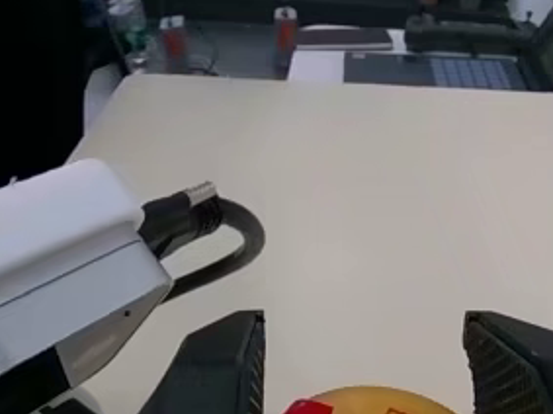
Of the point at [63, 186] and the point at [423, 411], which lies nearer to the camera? The point at [423, 411]
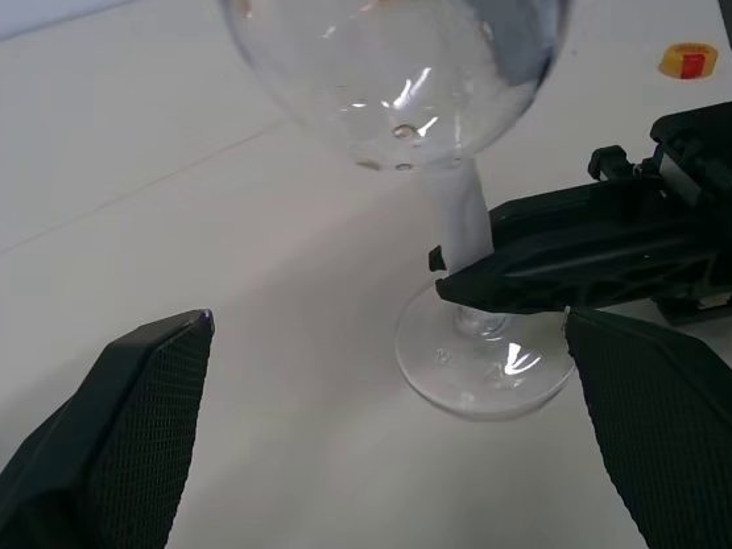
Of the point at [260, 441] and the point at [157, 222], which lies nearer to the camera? The point at [260, 441]
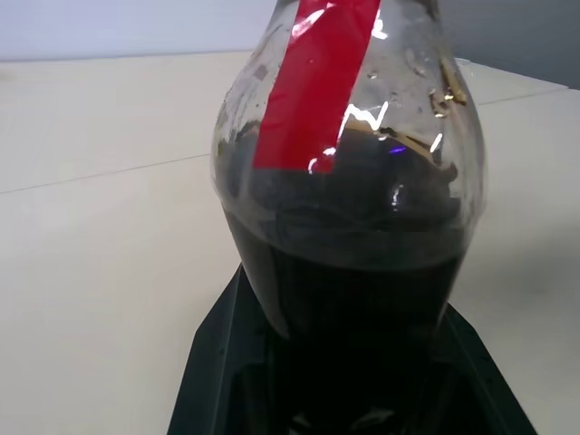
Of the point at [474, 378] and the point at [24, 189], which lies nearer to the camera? The point at [474, 378]
